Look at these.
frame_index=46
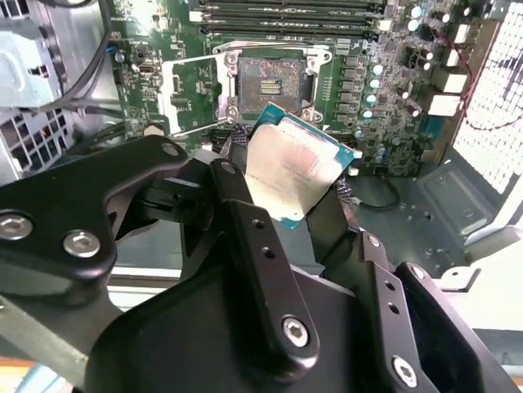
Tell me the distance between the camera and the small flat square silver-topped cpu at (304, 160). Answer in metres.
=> 0.142 metres.
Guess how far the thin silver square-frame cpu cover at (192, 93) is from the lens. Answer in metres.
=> 0.302 metres.
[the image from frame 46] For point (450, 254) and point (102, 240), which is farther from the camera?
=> Point (450, 254).
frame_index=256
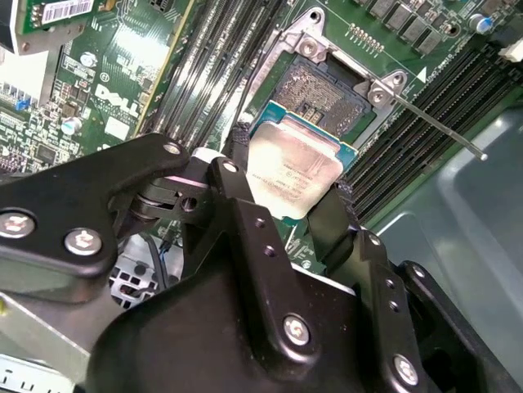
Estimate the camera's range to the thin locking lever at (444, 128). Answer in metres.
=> 0.181 metres.
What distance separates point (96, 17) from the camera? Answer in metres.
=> 0.165 metres.
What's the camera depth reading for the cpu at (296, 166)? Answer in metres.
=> 0.144 metres.
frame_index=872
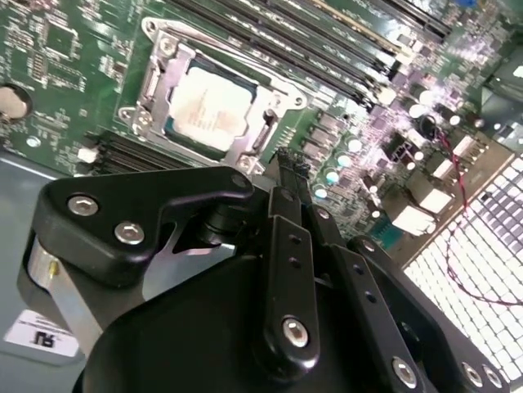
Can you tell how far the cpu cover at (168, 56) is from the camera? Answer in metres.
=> 0.182 metres.
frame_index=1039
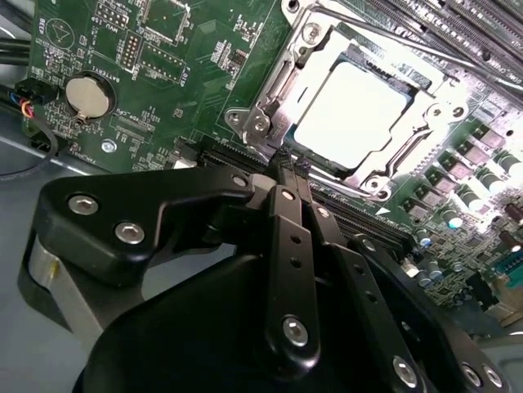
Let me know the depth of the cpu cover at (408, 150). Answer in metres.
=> 0.164 metres.
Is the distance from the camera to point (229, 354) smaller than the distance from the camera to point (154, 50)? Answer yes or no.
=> Yes.
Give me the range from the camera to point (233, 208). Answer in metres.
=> 0.106 metres.
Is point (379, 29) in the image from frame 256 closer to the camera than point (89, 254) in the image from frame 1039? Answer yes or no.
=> No.
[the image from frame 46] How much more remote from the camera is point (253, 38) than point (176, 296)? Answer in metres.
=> 0.207 metres.
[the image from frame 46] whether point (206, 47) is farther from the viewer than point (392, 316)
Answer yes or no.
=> Yes.
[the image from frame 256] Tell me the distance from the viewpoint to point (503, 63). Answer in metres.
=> 0.160 metres.
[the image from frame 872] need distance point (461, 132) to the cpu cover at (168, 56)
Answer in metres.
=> 0.182 metres.
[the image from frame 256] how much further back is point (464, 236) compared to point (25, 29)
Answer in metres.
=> 0.064 metres.
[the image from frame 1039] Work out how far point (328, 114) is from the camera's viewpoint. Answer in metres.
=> 0.151 metres.
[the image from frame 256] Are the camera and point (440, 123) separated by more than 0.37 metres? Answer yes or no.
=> No.
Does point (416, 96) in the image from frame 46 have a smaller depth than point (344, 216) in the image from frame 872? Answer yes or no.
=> No.
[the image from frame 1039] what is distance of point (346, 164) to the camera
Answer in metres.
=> 0.166 metres.
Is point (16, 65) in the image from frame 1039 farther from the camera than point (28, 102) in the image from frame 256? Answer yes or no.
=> No.
